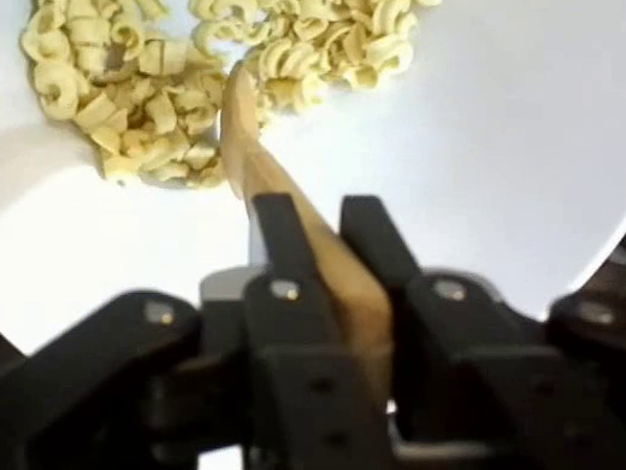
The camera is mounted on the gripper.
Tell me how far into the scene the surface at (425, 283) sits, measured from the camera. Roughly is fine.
Estimated at 5 in.

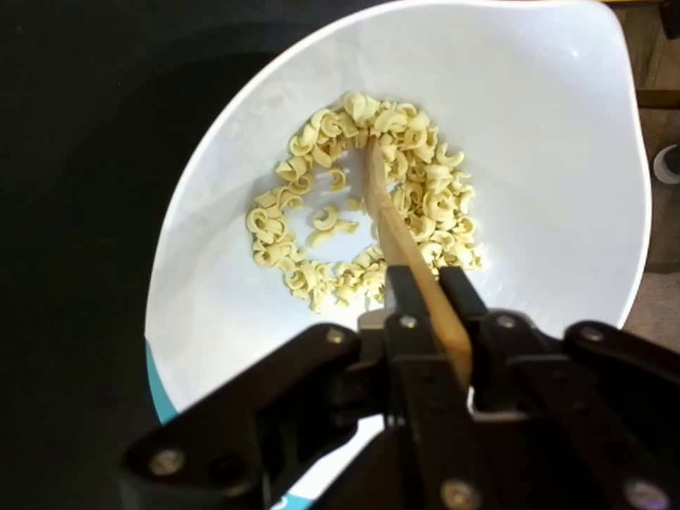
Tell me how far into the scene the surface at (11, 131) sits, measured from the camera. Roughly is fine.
Estimated at 14 in.

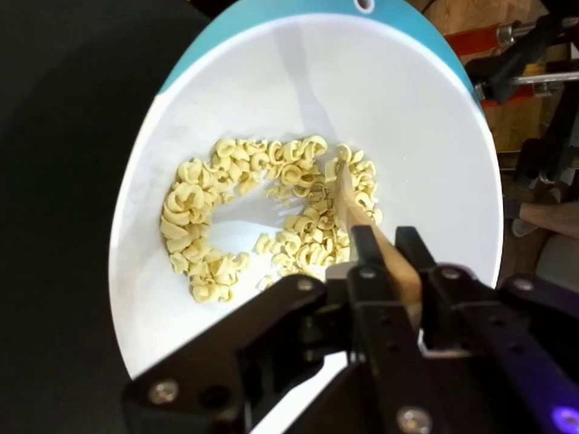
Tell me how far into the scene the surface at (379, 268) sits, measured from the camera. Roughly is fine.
Estimated at 5 in.

